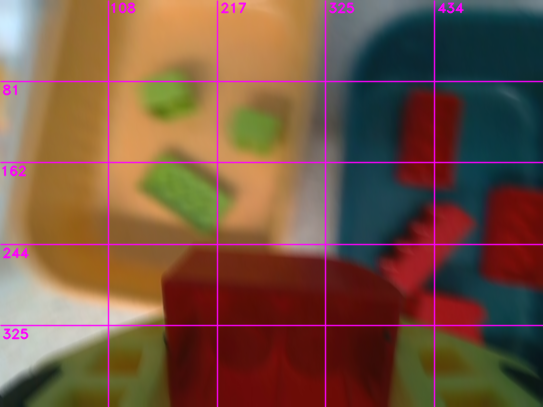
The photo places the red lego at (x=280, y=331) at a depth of 6 cm.
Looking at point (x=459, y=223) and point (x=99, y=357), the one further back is point (x=459, y=223).
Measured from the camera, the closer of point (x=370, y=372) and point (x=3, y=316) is point (x=370, y=372).
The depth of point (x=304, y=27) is 22 cm.
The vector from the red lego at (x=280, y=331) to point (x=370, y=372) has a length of 2 cm.
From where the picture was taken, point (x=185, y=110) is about 25 cm away.
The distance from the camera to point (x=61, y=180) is 22 cm.
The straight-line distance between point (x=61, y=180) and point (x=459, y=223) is 26 cm.
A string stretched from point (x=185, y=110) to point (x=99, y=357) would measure 21 cm.
